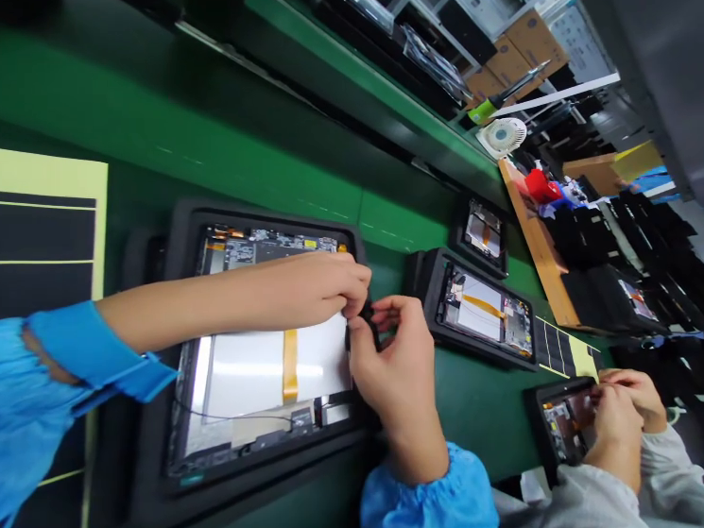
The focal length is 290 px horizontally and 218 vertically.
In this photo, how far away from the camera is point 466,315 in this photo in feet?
1.190

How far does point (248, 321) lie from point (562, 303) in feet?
2.126

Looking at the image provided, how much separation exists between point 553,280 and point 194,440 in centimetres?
68.9

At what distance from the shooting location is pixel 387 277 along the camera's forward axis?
385 millimetres

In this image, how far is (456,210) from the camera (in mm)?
570

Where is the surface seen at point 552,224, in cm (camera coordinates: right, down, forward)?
(58.3, -15.3, 74.1)

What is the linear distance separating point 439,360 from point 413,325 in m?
0.175

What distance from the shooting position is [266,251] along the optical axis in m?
0.268

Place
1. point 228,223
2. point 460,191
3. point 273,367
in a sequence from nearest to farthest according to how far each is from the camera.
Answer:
point 273,367, point 228,223, point 460,191

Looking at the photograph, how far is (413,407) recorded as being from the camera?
0.216m

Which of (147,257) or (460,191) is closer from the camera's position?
(147,257)

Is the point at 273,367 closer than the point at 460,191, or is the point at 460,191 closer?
the point at 273,367

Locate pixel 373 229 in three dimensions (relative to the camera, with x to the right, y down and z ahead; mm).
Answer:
(33, -65, 419)

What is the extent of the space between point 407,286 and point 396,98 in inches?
26.53

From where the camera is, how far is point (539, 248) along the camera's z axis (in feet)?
2.187

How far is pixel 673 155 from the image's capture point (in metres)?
0.700

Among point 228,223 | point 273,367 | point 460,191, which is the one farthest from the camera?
point 460,191

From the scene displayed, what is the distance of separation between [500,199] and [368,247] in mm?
587

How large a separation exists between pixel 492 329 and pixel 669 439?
0.585 m

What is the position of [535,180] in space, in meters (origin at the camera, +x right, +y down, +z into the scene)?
(0.627, -0.381, 0.883)

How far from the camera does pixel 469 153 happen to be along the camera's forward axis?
856mm

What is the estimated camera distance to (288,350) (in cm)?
24.3
